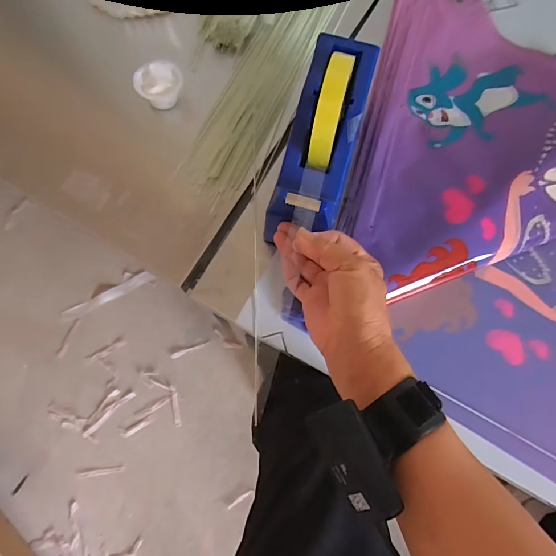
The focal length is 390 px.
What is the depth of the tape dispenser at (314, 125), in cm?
37.9
